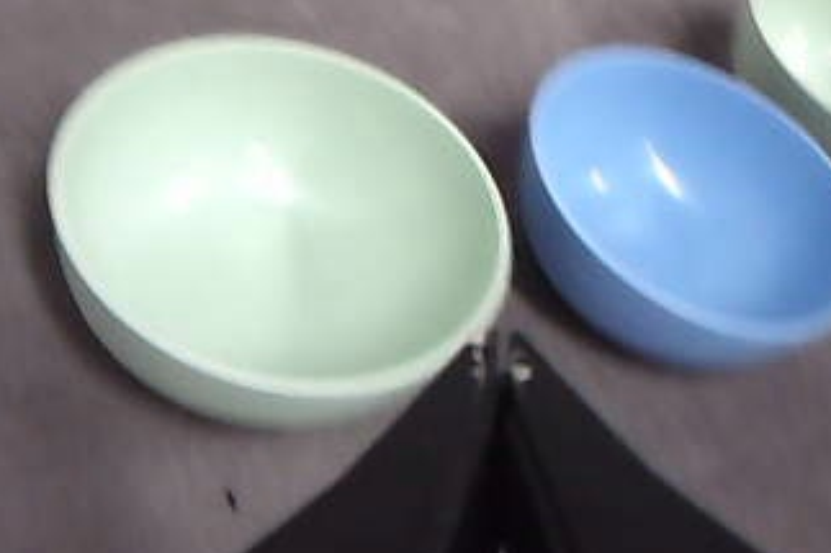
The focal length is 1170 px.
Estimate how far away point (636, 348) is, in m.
0.408
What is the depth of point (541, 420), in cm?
10.7
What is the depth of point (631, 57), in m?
0.472
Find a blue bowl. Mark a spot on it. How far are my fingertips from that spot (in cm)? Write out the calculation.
Where the fingertips would meet: pixel (506, 418), depth ≈ 12.3 cm
Blue bowl: pixel (698, 204), depth ≈ 48.6 cm
Forward = object depth - fingertip depth = 48.6 - 12.3 = 36.3 cm
Right of the fingertips ≈ 8.3 cm
Down from the fingertips ≈ -0.2 cm
Straight-line distance = √(forward² + right² + down²) = √(36.3² + 8.3² + (-0.2)²) = 37.2 cm
